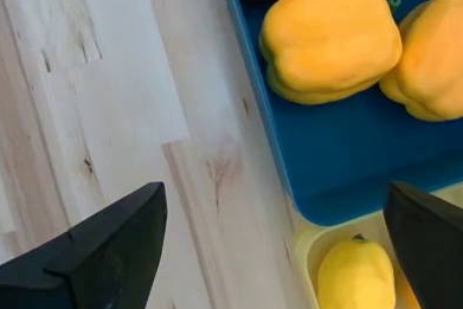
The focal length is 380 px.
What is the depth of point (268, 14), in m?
0.227
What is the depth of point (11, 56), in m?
0.264
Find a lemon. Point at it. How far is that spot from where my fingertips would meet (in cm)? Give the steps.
Where the fingertips would meet: pixel (279, 202), depth ≈ 10.9 cm
Lemon: pixel (355, 275), depth ≈ 23.8 cm
Ahead = object depth - fingertip depth = 23.8 - 10.9 = 12.9 cm
Right of the fingertips ≈ 6.0 cm
Down from the fingertips ≈ 6.8 cm
Distance = √(ahead² + right² + down²) = √(12.9² + 6.0² + 6.8²) = 15.8 cm
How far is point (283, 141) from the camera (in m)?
0.280
